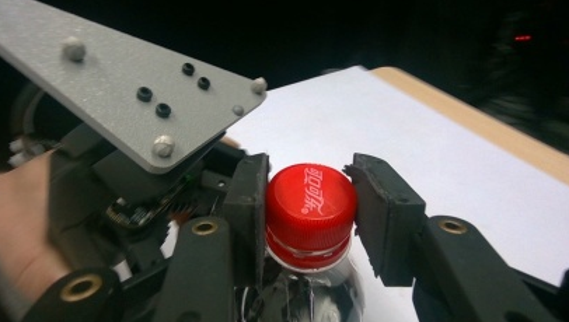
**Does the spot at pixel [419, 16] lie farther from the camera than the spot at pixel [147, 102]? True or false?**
True.

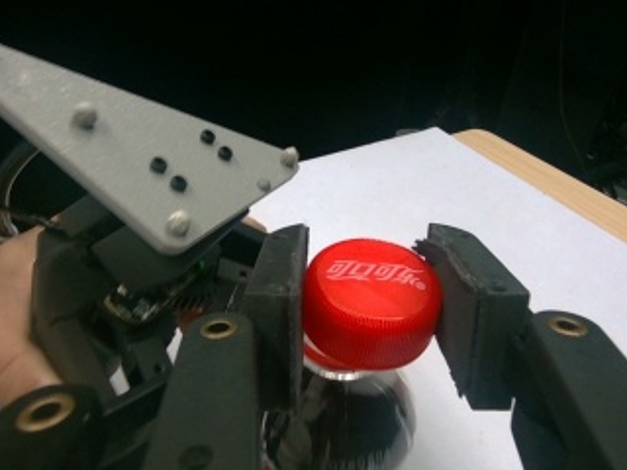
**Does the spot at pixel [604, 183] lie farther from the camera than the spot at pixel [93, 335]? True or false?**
True.

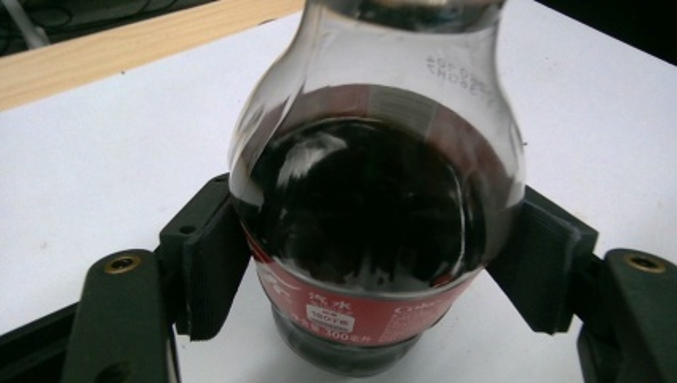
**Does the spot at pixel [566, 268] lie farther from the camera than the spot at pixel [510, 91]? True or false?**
False.

